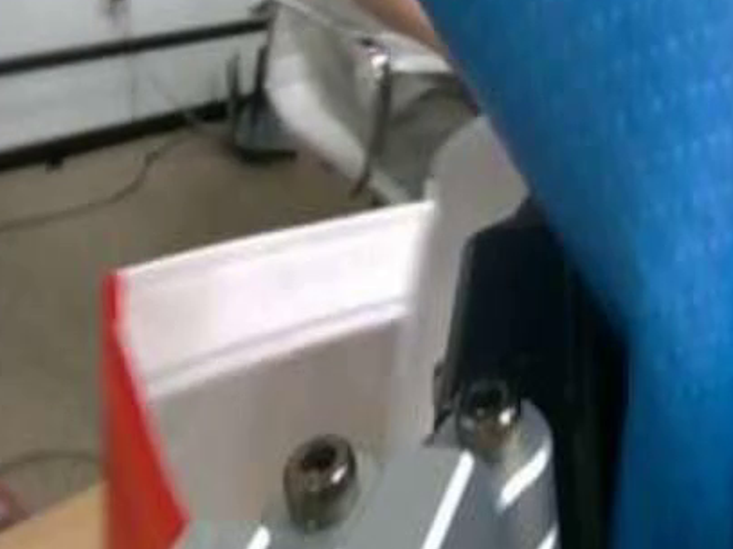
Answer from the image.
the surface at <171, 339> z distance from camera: 31.4 centimeters
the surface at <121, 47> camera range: 271.6 centimeters
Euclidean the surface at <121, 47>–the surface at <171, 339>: 253.7 centimeters
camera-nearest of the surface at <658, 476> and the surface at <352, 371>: The surface at <658, 476>
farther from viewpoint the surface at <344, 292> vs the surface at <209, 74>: The surface at <209, 74>
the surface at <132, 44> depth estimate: 273.1 centimeters
